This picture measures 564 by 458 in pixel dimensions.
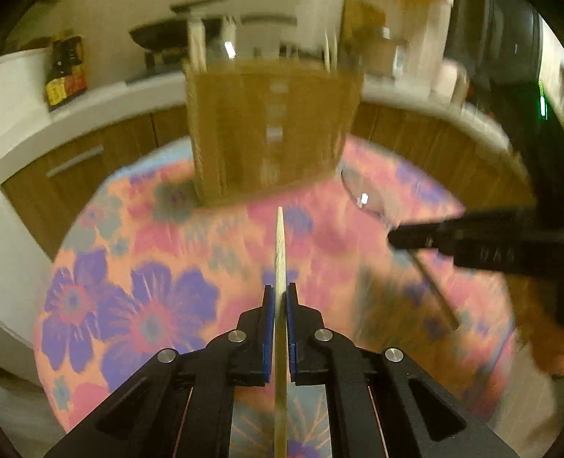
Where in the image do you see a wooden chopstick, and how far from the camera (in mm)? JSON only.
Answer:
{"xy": [280, 250], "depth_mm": 150}

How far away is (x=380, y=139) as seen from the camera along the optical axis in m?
0.673

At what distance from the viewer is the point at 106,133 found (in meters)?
0.289

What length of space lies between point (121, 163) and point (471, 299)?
598 millimetres

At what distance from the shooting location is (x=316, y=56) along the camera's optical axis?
0.604 metres

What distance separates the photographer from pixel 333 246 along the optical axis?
216 millimetres

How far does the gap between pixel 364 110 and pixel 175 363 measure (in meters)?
0.680

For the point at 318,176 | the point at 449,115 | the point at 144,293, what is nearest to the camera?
the point at 144,293

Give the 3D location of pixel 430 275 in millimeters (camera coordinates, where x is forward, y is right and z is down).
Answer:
(204, 162, 49)

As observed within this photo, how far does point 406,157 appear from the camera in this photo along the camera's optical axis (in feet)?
2.666

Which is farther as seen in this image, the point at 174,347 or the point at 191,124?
the point at 191,124

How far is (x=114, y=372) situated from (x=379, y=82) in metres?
0.774

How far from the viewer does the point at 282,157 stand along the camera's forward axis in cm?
22.8

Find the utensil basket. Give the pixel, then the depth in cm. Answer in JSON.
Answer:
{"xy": [271, 125], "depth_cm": 19.3}

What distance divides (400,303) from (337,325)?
0.224ft

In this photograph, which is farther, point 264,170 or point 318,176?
point 318,176

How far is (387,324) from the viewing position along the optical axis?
0.164 meters

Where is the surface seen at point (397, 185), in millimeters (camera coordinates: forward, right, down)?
(316, 181, -69)

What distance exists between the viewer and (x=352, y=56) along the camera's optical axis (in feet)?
2.577
